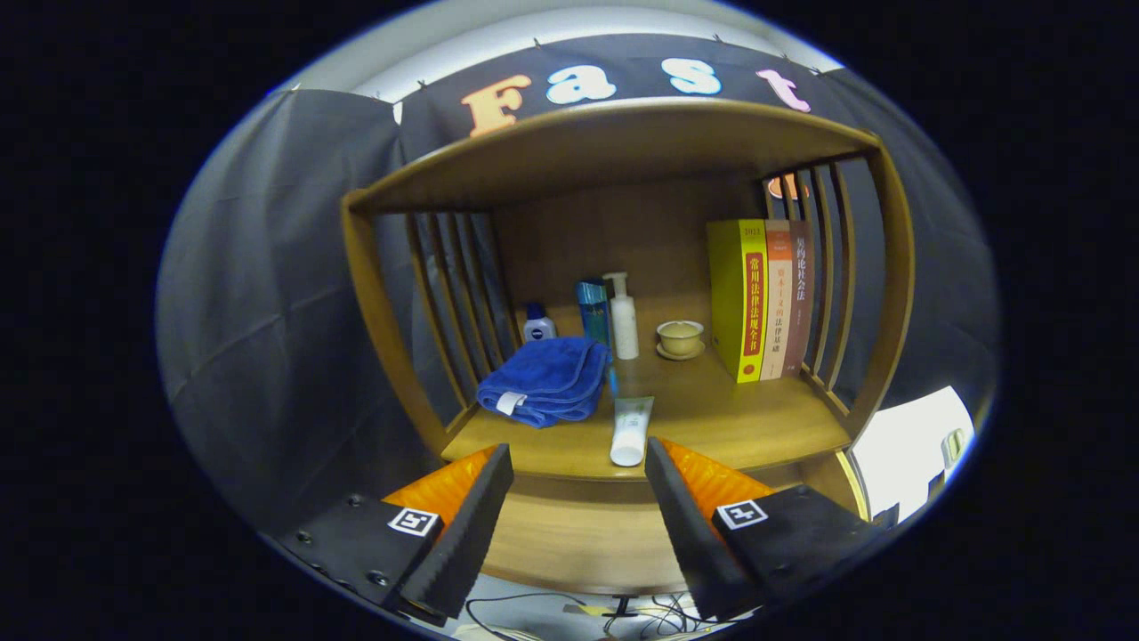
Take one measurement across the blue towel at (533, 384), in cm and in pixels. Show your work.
Actual size: about 20.1 cm
Endpoints: (477, 392), (603, 375)
Apparent size = sqrt((603 - 477)^2 + (392 - 375)^2) = 127 px
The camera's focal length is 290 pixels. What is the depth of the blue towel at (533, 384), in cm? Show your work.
Depth = focal length * actual size / apparent size = 290 * 20.1 / 127 = 45.9 cm
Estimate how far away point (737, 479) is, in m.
0.09
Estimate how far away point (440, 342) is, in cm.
41.9
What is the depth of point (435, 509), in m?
0.08
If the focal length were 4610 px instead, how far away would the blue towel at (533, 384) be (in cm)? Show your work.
Depth = focal length * actual size / apparent size = 4610 * 20.1 / 127 = 729.6 cm
